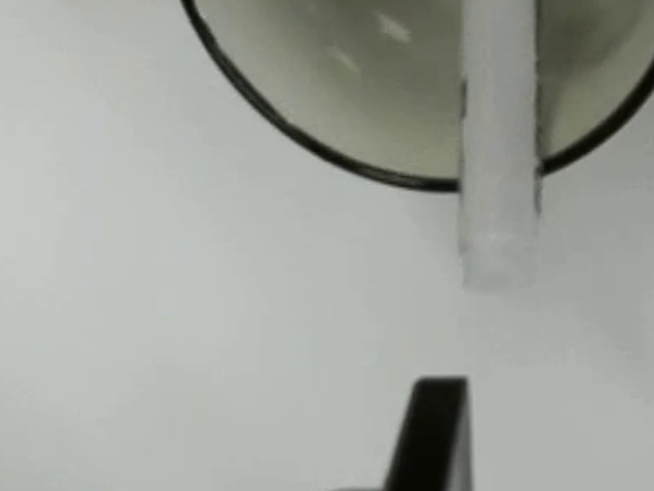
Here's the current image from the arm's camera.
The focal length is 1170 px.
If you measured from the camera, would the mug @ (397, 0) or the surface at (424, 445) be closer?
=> The surface at (424, 445).
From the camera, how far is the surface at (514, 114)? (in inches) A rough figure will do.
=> 8 in.
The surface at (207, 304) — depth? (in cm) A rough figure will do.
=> 38 cm.
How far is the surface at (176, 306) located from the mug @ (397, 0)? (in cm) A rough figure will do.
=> 14 cm.
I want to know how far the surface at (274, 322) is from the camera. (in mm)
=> 370 mm.
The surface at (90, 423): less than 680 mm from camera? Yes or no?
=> Yes.
